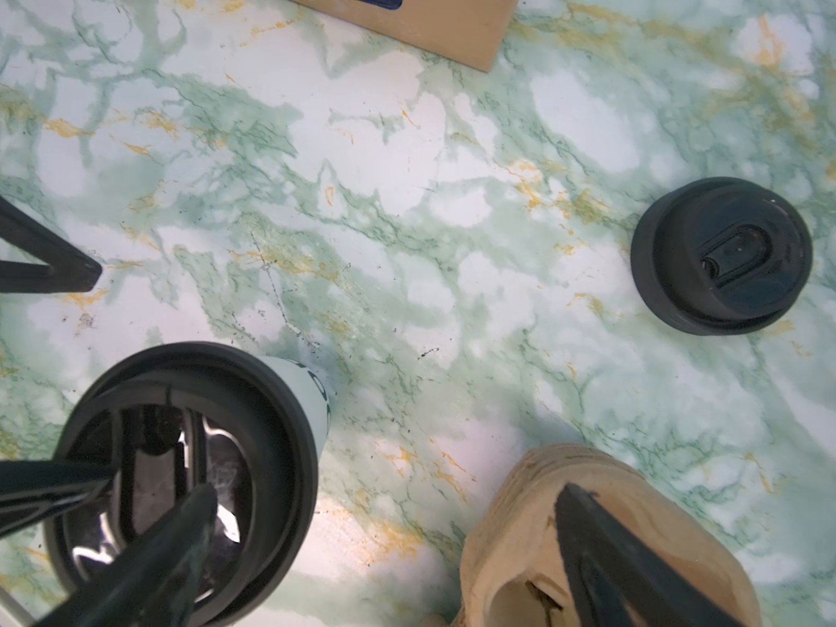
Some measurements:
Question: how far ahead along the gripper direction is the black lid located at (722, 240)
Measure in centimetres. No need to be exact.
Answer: 14 centimetres more.

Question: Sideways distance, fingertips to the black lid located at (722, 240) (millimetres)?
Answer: Roughly 201 millimetres right for the black lid located at (722, 240).

